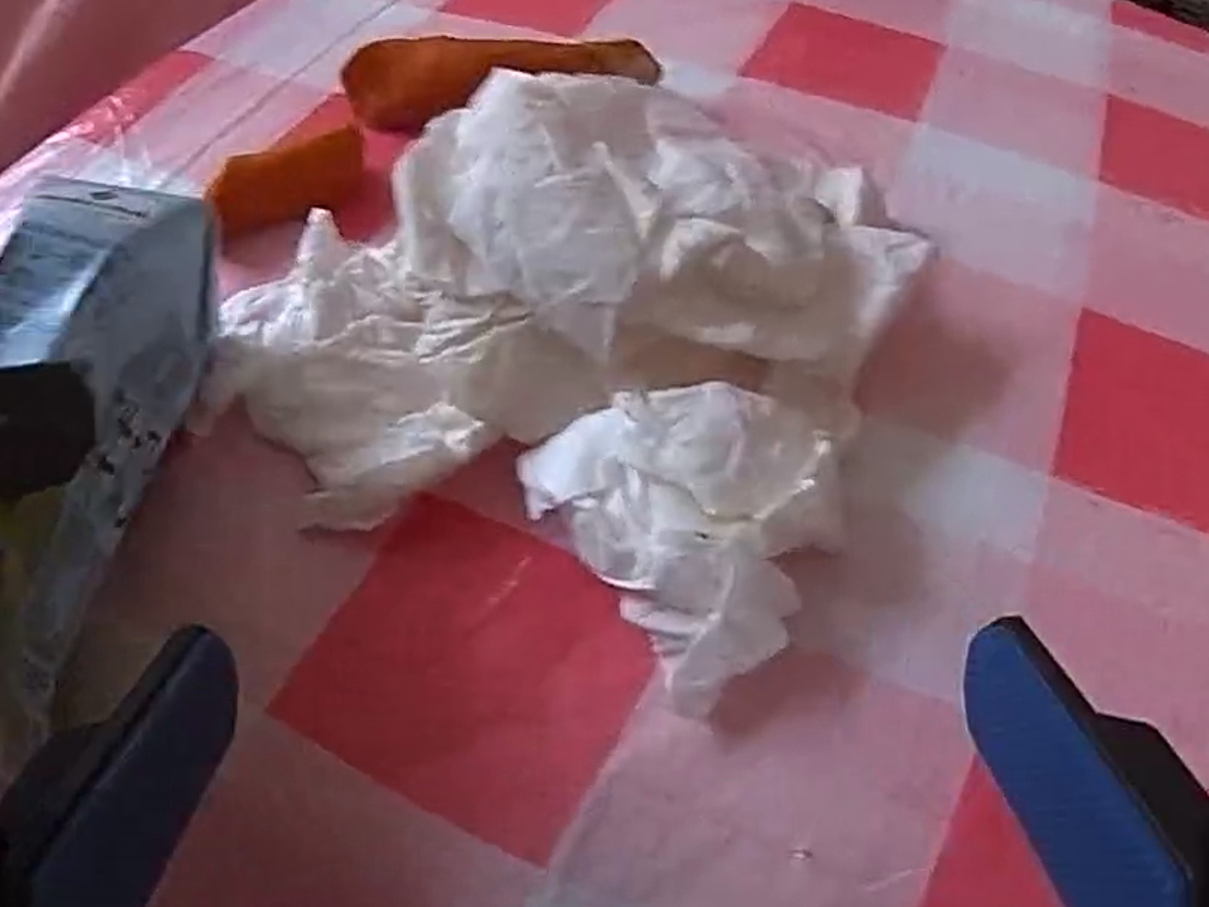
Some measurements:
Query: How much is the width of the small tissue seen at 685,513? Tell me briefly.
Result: Around 1.9 inches across.
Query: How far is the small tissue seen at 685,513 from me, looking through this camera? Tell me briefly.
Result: It's 6.0 inches away.
